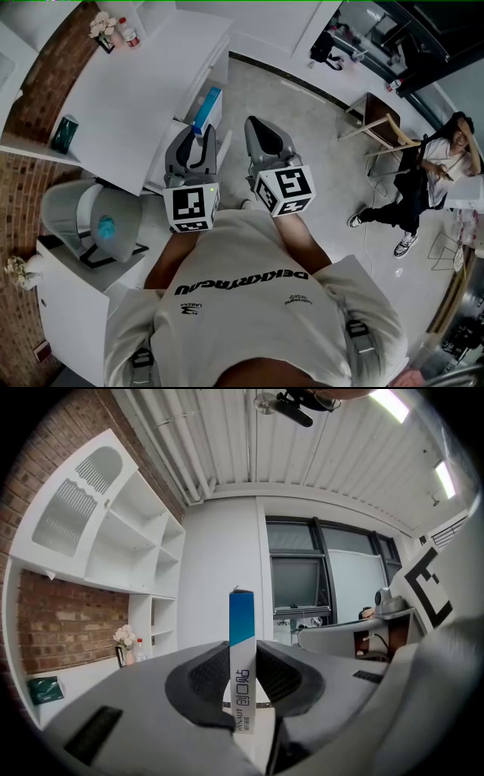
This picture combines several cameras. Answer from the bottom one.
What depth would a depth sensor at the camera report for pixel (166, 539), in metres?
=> 1.03 m
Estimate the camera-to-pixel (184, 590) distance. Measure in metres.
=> 1.25 m
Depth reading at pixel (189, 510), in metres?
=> 1.56 m
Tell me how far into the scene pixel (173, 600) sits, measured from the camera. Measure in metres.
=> 0.90 m
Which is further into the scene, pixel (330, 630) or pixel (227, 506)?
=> pixel (227, 506)
